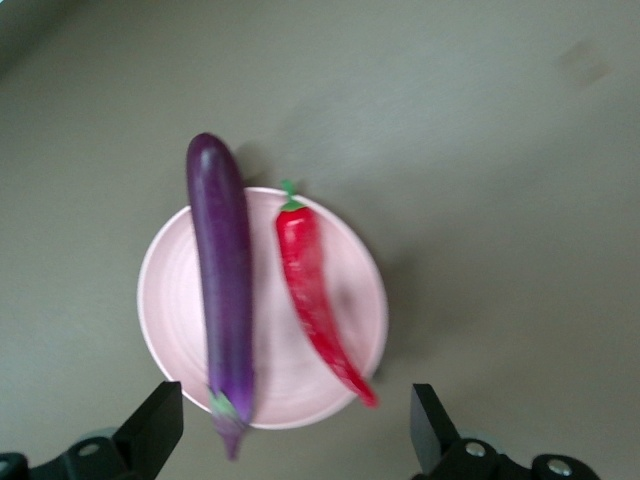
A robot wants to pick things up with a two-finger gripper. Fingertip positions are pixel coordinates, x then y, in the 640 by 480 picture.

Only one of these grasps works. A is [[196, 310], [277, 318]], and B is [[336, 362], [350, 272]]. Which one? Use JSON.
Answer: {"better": "A", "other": "too_narrow"}

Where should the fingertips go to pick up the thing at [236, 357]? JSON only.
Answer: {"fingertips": [[285, 309], [397, 312]]}

